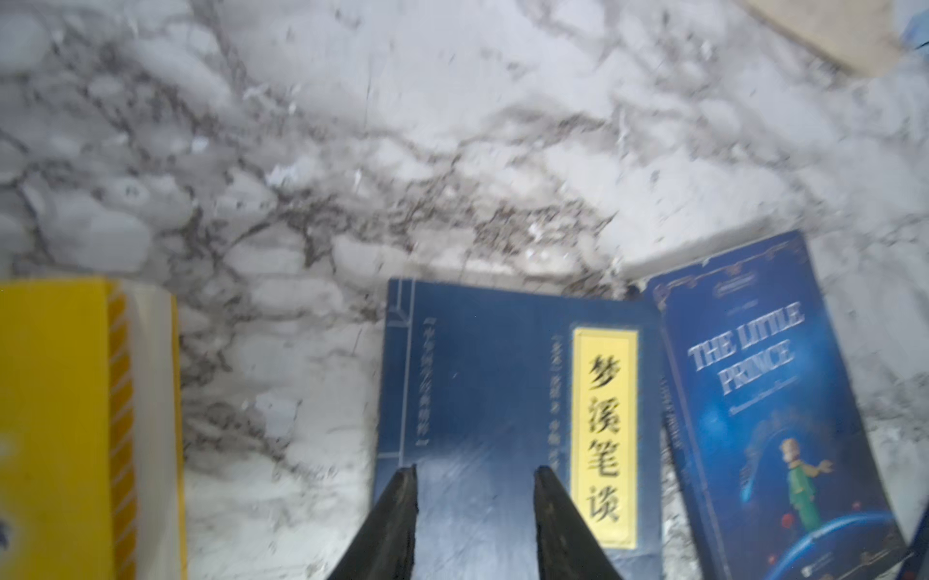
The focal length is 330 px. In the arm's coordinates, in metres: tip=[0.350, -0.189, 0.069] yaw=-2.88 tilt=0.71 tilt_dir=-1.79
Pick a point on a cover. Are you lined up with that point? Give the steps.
Cover: at (520, 379)
Where the gripper would land if lowered vertically: (432, 443)
Error right in the picture ≈ 0.038 m
Error up in the picture ≈ 0.022 m
Picture right, in the arm's axes = (cos(yaw), sin(yaw)) = (cos(-2.88), sin(-2.88)) = (-0.966, -0.259)
Picture up, in the arm's axes = (-sin(yaw), cos(yaw)) = (0.259, -0.966)
Move = error right · picture right + error up · picture up = 0.038 · (-0.966, -0.259) + 0.022 · (0.259, -0.966) = (-0.031, -0.031) m
Target = tip + move = (0.350, -0.189) + (-0.031, -0.031) = (0.319, -0.220) m
Length of the move = √((-0.031)² + (-0.031)²) = 0.044 m
Lined up (within 0.02 m)? 0.044 ≥ 0.02, so no
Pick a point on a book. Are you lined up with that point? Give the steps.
Book: at (788, 508)
Where the gripper would land if lowered vertically: (432, 443)
Error right in the picture ≈ 0.217 m
Error up in the picture ≈ -0.055 m
Picture right, in the arm's axes = (cos(yaw), sin(yaw)) = (cos(-2.88), sin(-2.88)) = (-0.966, -0.259)
Picture up, in the arm's axes = (-sin(yaw), cos(yaw)) = (0.259, -0.966)
Move = error right · picture right + error up · picture up = 0.217 · (-0.966, -0.259) + (-0.055) · (0.259, -0.966) = (-0.224, -0.003) m
Target = tip + move = (0.350, -0.189) + (-0.224, -0.003) = (0.126, -0.192) m
Length of the move = √((-0.224)² + (-0.003)²) = 0.224 m
Lined up (within 0.02 m)? 0.224 ≥ 0.02, so no
